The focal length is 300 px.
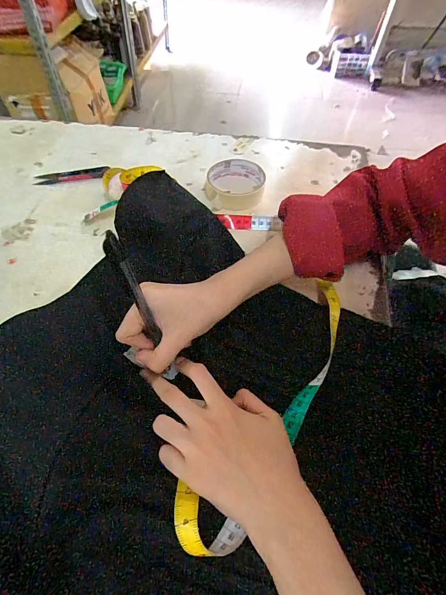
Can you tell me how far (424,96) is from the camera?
2214 millimetres

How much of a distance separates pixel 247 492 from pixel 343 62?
109.59 inches

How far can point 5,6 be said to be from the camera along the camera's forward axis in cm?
111.6

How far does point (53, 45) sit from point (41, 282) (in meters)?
1.386

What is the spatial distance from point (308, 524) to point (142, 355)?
0.179 m

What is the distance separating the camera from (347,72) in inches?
92.34

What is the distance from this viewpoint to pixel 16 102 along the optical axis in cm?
131.7

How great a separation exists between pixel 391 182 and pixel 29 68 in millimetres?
1501

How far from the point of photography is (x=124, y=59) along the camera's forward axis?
2.177 meters

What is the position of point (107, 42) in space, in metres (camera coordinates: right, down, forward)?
(-0.715, -1.502, 1.965)

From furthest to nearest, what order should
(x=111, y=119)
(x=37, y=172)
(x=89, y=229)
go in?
(x=111, y=119) > (x=37, y=172) > (x=89, y=229)

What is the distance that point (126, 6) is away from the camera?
1.983 metres

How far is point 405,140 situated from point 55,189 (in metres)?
2.204

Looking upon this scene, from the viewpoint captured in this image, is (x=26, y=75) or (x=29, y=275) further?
(x=26, y=75)

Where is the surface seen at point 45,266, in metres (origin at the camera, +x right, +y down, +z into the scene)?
(-0.225, -0.035, 0.369)

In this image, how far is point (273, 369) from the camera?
1.012ft

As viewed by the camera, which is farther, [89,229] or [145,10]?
[145,10]

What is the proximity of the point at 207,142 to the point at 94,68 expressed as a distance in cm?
140.3

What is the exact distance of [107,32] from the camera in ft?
6.306

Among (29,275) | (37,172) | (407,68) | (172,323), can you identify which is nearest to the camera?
(172,323)

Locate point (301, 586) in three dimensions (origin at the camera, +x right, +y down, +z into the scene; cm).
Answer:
(4.8, 17.7, 17.1)

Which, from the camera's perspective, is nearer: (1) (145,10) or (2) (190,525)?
(2) (190,525)

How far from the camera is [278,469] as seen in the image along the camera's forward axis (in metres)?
0.213
